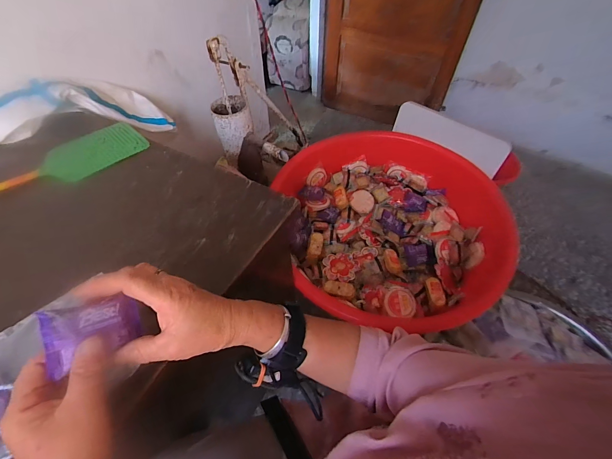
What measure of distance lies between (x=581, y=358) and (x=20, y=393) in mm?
1150

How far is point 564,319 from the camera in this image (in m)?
0.891

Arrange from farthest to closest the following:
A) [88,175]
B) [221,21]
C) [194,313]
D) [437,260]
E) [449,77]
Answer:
[449,77], [221,21], [437,260], [88,175], [194,313]

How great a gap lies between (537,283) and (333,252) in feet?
2.714

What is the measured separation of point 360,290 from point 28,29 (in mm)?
942

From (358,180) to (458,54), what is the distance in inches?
36.77

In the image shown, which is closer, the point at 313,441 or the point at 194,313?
the point at 194,313

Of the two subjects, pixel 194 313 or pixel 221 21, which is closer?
pixel 194 313

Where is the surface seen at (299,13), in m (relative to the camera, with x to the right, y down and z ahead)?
(-0.037, -1.273, 1.762)

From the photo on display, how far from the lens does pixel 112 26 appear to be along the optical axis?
0.751 meters

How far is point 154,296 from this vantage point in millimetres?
285

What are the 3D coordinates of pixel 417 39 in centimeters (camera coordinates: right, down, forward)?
(54.0, -91.7, 144.7)

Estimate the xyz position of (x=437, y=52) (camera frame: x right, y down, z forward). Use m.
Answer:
(0.621, -0.834, 1.408)

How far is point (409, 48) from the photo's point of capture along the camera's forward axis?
1.506 metres

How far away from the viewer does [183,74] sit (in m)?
0.961

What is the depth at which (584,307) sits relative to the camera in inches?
39.43

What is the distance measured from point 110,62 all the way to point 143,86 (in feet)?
0.294

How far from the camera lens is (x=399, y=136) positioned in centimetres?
89.6

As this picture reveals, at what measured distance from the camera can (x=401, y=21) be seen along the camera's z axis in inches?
56.81

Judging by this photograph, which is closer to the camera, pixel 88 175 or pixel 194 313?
pixel 194 313

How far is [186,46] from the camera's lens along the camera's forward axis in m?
0.917

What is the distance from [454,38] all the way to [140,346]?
162.3 cm

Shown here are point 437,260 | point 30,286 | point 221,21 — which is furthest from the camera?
point 221,21
